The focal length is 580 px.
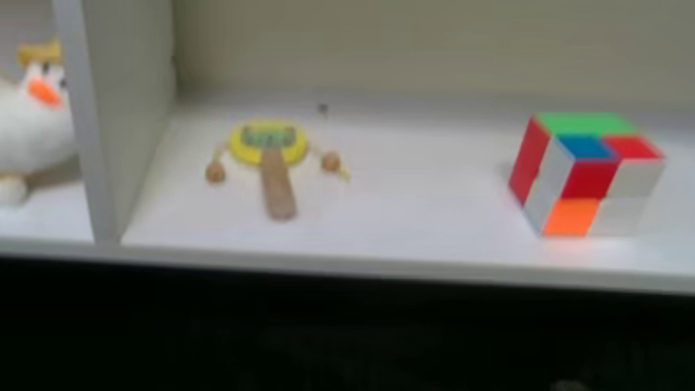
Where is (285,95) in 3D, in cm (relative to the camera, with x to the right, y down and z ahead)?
(-4.9, -7.7, 44.2)

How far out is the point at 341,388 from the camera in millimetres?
339

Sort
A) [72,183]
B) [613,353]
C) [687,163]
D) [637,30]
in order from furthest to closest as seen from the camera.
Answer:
[637,30] → [687,163] → [613,353] → [72,183]

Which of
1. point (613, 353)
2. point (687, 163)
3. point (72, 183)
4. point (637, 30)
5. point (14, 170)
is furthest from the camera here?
point (637, 30)

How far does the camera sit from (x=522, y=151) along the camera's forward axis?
34.8 cm

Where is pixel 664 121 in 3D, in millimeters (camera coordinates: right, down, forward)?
(234, -55, 466)

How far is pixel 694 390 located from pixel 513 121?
0.203 m

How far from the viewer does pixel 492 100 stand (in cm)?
46.5

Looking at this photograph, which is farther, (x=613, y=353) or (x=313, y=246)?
(x=613, y=353)

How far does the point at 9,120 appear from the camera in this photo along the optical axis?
27.2cm

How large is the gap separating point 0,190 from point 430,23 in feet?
1.013

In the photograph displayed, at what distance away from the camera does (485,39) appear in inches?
17.34

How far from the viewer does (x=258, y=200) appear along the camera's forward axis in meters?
0.327

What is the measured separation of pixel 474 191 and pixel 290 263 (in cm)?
12.8

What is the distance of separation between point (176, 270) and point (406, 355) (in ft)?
0.555

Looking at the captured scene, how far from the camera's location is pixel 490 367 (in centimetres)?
36.5

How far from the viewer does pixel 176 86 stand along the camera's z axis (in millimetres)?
432

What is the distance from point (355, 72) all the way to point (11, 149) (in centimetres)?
25.7

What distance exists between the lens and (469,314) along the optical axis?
398mm

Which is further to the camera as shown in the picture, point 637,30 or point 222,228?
point 637,30

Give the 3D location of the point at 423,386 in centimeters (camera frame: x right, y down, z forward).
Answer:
(4.4, 11.3, 34.7)

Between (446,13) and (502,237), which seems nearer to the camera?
(502,237)

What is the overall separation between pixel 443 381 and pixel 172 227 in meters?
0.185
